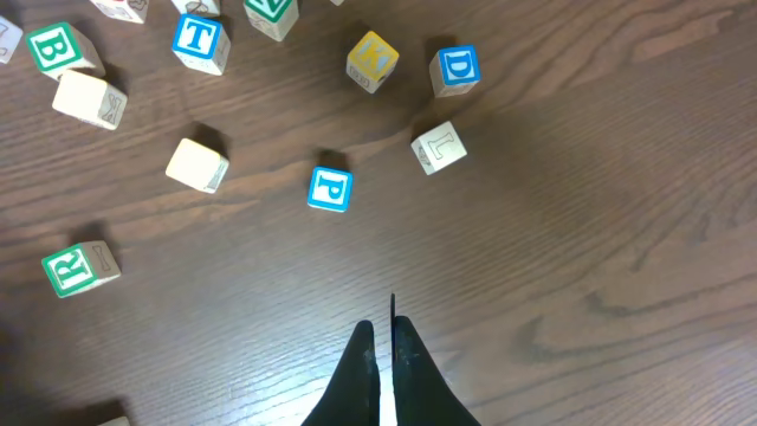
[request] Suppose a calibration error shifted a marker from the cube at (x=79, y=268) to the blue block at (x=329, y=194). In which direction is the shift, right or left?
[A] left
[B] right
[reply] B
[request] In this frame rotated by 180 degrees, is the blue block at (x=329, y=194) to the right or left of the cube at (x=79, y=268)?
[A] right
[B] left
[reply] B
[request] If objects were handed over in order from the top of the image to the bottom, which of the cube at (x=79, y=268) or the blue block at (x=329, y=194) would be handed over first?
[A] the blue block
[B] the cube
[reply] A
